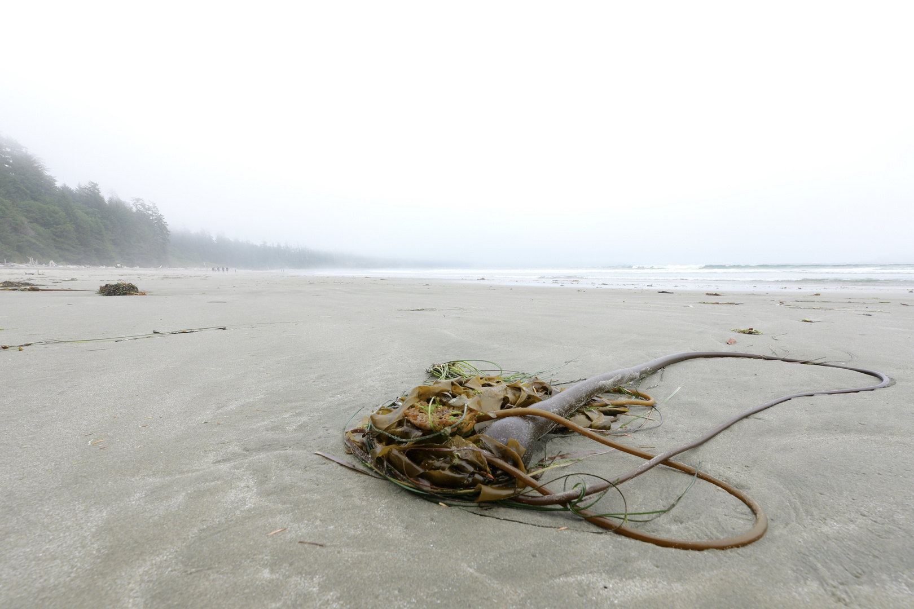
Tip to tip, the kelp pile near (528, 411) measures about fifty-seven inches.
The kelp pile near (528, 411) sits forty-three inches from the camera.
